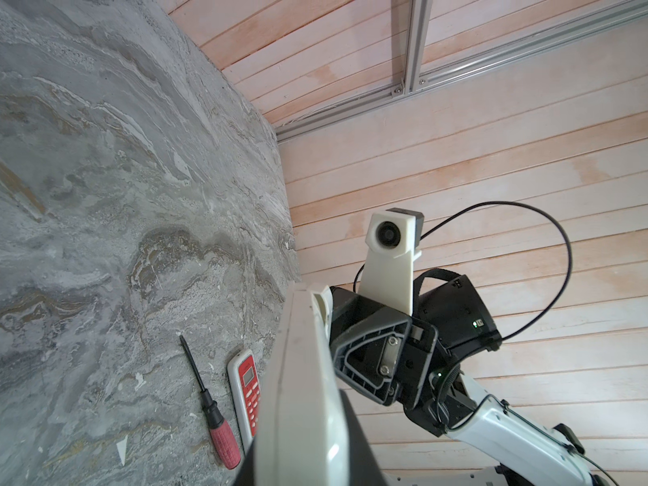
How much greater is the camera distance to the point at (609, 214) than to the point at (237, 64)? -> 134 millimetres
